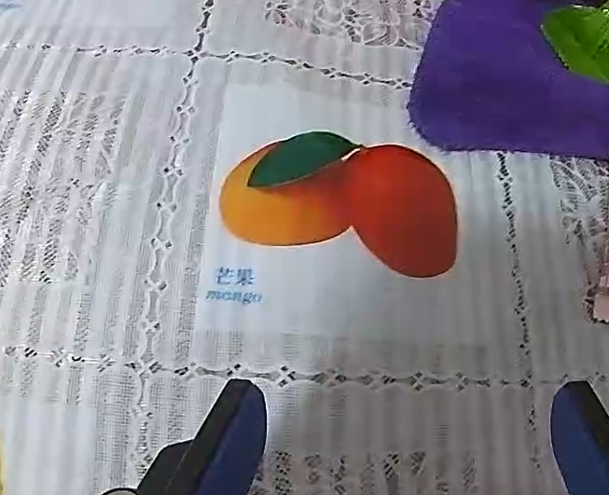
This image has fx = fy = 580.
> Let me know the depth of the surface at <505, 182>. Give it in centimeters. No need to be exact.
21 centimeters.
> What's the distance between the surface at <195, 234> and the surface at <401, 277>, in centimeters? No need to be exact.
7 centimeters.
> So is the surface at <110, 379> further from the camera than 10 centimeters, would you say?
Yes.
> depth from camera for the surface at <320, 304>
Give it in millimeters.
177 millimeters.
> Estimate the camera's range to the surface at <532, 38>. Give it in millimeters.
195 millimeters.
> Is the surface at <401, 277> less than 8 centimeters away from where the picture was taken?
No.
